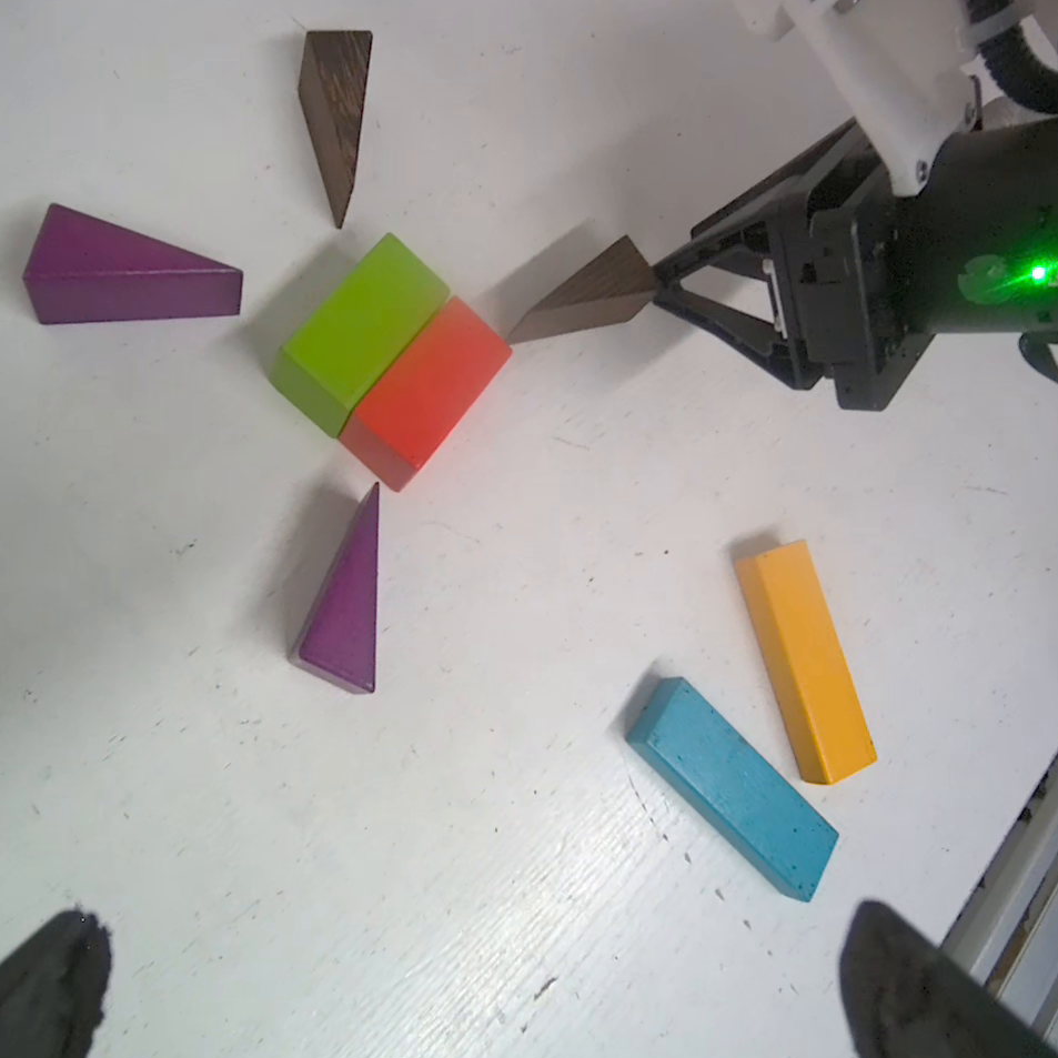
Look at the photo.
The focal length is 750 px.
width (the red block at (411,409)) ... 1 in
